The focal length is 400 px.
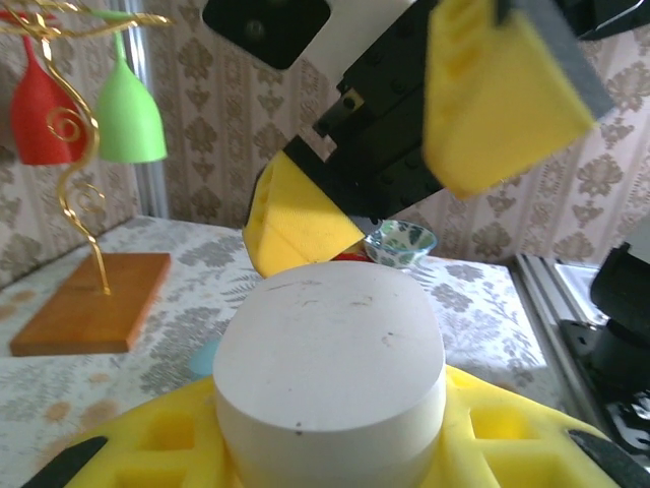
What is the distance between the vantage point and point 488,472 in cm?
5.2

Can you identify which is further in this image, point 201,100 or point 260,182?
point 201,100

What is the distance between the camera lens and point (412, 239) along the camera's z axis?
67.1 centimetres

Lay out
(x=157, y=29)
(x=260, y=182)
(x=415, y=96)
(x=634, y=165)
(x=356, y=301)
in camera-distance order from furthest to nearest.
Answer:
(x=157, y=29) > (x=634, y=165) > (x=260, y=182) > (x=415, y=96) > (x=356, y=301)

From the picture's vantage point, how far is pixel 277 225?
0.16 meters

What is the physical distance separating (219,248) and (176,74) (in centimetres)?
33.4

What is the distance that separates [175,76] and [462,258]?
631mm

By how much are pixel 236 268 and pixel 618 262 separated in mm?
490

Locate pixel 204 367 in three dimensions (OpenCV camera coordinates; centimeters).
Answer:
(-12.2, 12.1, 38.9)

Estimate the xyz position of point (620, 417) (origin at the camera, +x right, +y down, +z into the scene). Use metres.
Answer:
(0.286, 0.169, 0.384)

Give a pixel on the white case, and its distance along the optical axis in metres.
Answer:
(330, 376), 0.057 metres

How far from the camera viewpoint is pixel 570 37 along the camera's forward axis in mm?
104

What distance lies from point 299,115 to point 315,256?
0.58 m

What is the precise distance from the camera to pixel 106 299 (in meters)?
0.50

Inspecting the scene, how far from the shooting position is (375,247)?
60.5 centimetres

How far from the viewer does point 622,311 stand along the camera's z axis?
379 mm

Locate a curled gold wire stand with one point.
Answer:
(80, 193)

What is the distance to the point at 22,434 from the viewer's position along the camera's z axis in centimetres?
34.0

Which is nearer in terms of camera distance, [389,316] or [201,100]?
[389,316]
